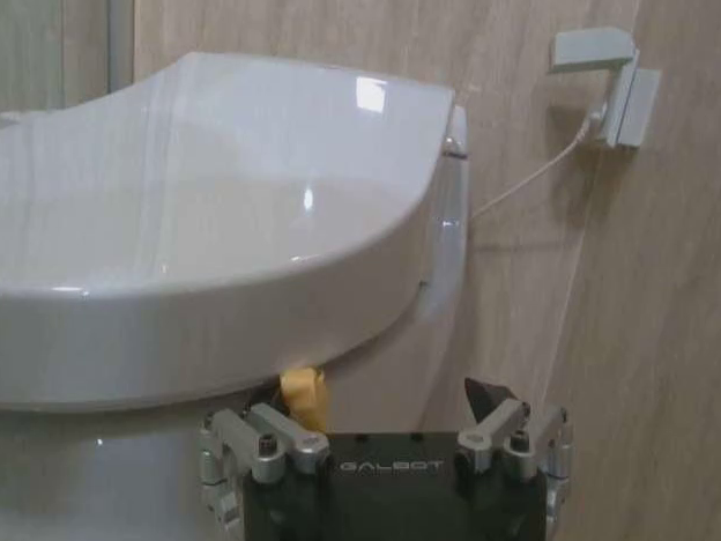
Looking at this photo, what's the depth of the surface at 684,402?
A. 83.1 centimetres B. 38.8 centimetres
B
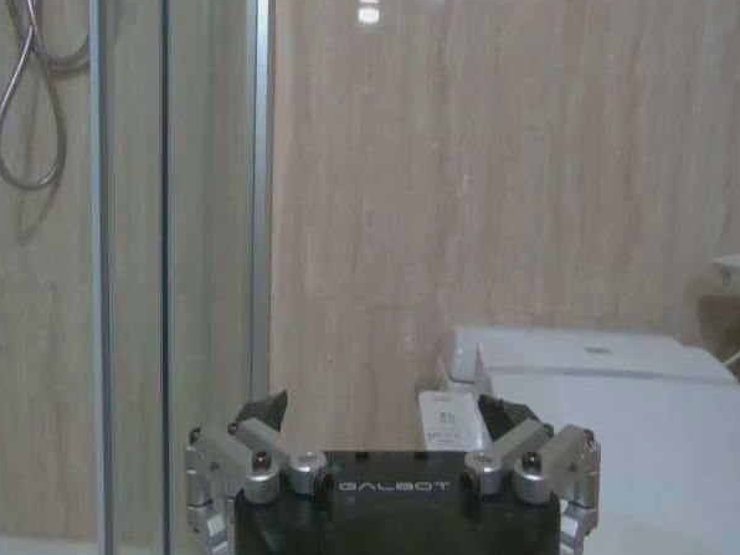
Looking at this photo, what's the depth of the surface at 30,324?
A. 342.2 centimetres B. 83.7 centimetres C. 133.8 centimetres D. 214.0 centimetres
B
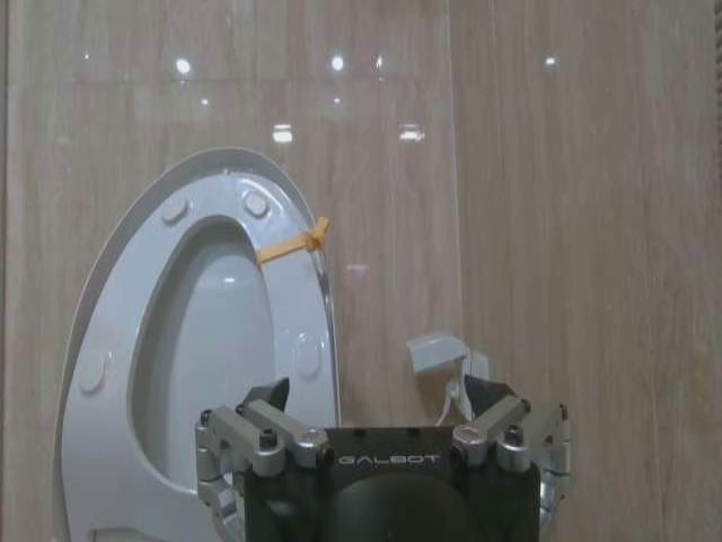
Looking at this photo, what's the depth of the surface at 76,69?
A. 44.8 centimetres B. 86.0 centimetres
B
